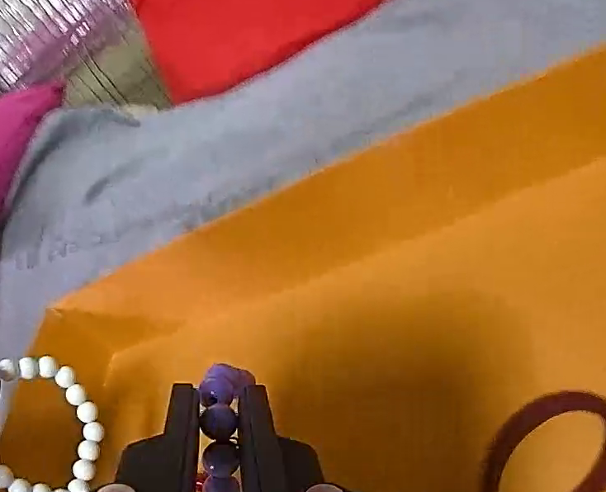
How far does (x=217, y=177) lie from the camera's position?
0.428 m

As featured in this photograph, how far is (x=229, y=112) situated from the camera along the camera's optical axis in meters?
0.509

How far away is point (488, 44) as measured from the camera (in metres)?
0.347

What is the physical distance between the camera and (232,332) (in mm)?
283

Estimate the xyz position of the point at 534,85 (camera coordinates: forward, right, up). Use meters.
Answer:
(0.196, 0.102, 0.068)

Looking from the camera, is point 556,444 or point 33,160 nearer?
point 556,444

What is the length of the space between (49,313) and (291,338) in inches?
6.31

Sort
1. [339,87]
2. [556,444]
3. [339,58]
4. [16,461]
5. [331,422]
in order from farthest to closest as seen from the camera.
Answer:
[339,58]
[339,87]
[16,461]
[331,422]
[556,444]

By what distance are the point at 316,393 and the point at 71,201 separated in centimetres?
39.0

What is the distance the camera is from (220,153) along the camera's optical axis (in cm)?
45.3

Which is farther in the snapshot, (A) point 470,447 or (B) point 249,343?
(B) point 249,343

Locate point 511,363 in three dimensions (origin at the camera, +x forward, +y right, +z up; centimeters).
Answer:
(18.3, 8.3, -4.4)

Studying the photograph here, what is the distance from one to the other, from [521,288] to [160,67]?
613mm

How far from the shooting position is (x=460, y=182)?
0.231 m

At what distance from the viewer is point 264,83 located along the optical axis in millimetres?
515

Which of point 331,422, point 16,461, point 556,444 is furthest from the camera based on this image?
point 16,461

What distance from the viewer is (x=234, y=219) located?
24.8 centimetres

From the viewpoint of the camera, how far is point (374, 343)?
22.6cm

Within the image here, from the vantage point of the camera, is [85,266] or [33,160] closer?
[85,266]

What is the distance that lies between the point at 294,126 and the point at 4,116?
0.396 metres

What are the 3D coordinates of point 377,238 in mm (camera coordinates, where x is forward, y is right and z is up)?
(255, 38, 4)

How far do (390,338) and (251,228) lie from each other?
0.087m

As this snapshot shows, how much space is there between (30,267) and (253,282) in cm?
34.1
